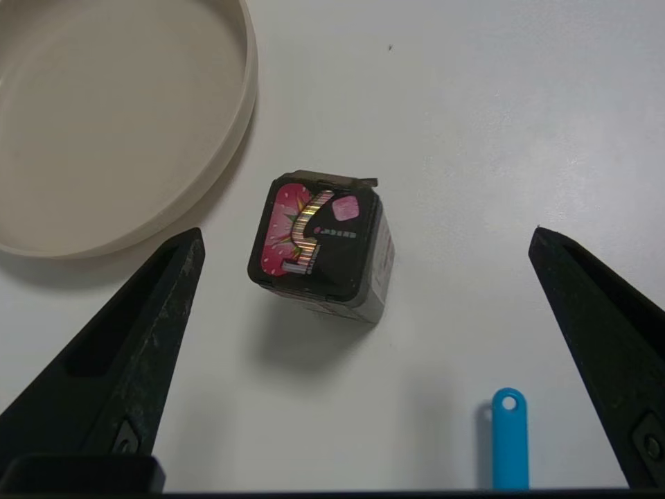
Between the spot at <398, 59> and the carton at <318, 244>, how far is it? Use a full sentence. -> The actual distance between the carton at <318, 244> and the spot at <398, 59> is close to 6.4 inches.
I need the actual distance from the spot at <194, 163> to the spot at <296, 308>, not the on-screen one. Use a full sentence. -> The 3D distance between the spot at <194, 163> and the spot at <296, 308> comes to 4.4 inches.
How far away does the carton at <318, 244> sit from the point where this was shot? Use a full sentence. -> The camera depth at the carton at <318, 244> is 6.0 inches.
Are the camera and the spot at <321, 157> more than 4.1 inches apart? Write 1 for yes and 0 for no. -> 1
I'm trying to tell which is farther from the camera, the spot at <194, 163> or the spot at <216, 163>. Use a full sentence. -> Between the spot at <194, 163> and the spot at <216, 163>, the object deeper in the scene is the spot at <194, 163>.
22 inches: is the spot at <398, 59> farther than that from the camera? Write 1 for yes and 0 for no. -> 0
